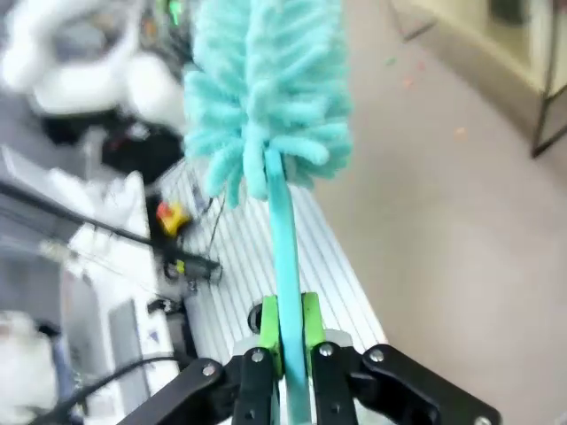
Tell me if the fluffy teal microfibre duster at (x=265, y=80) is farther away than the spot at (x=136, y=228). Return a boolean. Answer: False
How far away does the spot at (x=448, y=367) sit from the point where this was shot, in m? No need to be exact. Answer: Around 0.40 meters.
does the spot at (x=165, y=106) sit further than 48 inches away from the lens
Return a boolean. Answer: False
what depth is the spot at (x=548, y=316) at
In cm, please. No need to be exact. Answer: Around 34 centimeters.
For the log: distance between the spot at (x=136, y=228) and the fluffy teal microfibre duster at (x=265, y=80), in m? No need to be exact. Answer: Around 0.94 meters.
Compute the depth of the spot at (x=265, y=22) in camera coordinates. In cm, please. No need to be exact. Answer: Around 12 centimeters.
